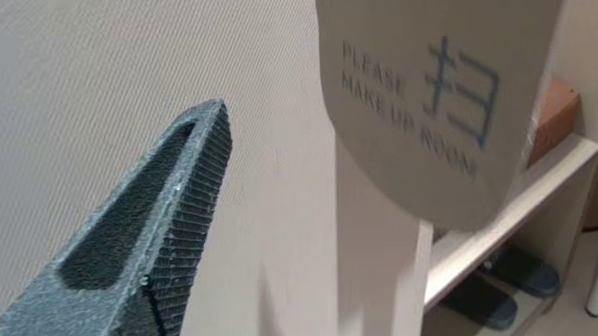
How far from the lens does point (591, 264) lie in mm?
1270

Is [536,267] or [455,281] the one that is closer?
[455,281]

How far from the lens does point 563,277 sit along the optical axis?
1.153 m

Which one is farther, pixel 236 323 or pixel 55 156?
pixel 236 323

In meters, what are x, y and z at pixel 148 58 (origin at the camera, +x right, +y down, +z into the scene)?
(-0.047, -0.035, 0.190)

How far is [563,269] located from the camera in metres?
1.134

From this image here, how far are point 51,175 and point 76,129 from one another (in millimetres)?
16

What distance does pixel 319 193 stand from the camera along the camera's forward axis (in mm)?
281

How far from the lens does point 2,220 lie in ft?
0.596

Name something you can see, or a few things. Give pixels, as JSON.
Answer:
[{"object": "sign", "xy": [439, 32]}]

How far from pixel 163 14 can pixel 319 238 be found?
152 mm

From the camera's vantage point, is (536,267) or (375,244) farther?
(536,267)

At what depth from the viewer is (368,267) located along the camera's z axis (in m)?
0.352

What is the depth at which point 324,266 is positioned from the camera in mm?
317

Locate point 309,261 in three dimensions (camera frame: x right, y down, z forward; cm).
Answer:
(0.7, 4.9, 30.4)

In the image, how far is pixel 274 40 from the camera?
0.218 metres
